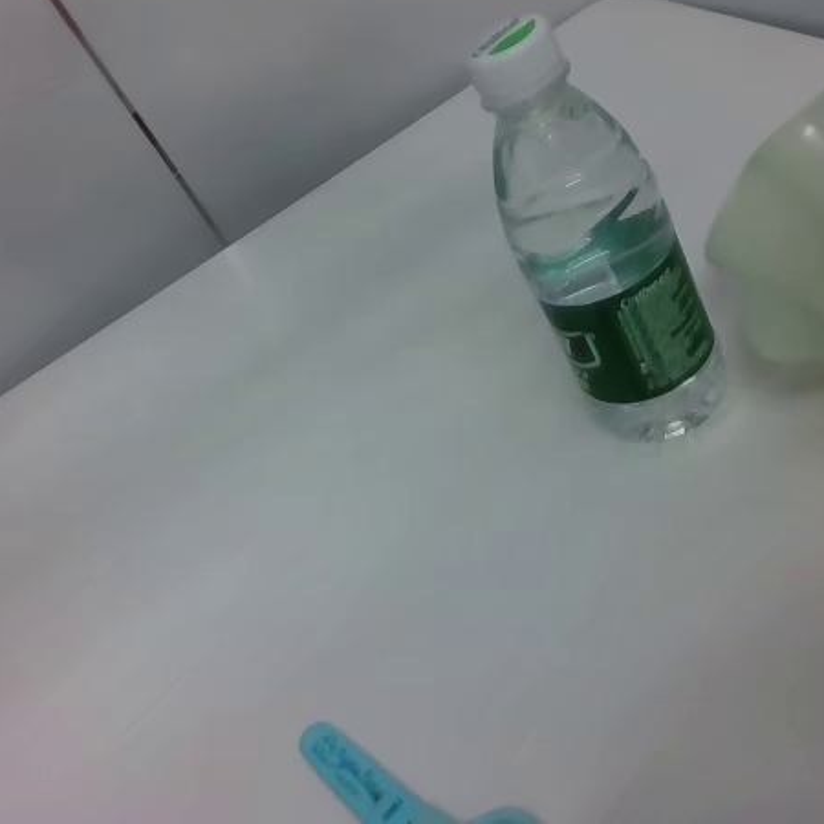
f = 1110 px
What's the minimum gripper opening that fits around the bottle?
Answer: Roughly 5.7 centimetres.
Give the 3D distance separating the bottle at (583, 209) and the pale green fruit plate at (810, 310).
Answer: Roughly 11.1 centimetres.
